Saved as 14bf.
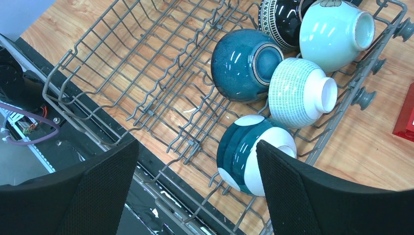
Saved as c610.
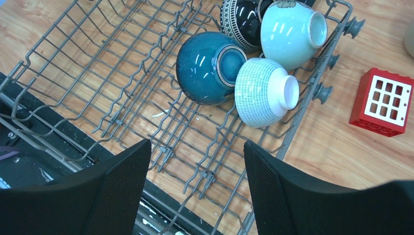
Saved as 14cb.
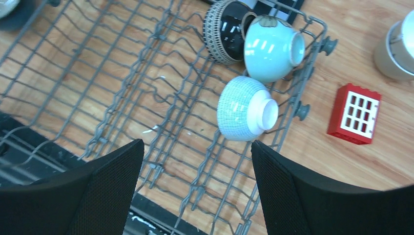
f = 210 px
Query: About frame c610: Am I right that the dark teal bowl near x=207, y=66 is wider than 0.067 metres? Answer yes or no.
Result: Yes
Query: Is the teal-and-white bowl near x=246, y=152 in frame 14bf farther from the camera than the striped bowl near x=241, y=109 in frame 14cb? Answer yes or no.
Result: No
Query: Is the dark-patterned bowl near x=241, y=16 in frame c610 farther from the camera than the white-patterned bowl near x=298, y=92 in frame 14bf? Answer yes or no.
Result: Yes
